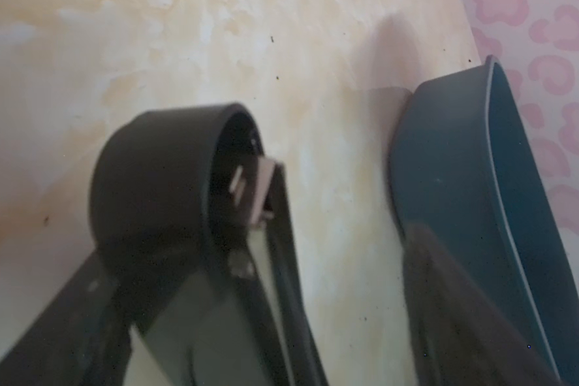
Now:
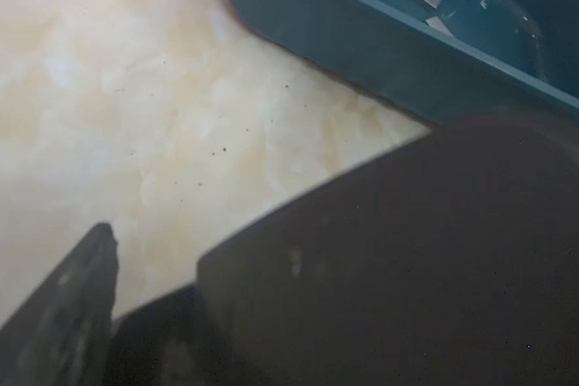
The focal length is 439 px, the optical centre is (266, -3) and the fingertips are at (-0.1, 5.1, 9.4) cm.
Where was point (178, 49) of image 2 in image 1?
[358, 192]
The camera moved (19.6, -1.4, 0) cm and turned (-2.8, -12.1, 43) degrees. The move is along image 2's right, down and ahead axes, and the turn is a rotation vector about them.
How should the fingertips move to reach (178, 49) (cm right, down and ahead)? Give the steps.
In image 1: (358, 192)
Lens distortion: small
Corrected for the turn = (358, 192) rotated by (2.8, 12.1, -43) degrees = (564, 28)
Parallax in x = 564 - 178 = 386 px
Pixels from centre = 564 - 266 = 298 px
Depth = (focal length · move right - pixels from centre · move ahead) / parallax = (439 · 19.6 - 298 · 0) / 386 = (8604.4 - 0) / 386 = 8604.4 / 386 = 22.3 cm
Right of the camera ≈ -4.5 cm
Down from the camera ≈ 2.4 cm
Offset = (right, down, depth) - fingertips = (-4.5, 2.4, 22.3) - (-0.1, 5.1, 9.4) = (-4.4, -2.7, 12.9) cm
Between the fingers? no
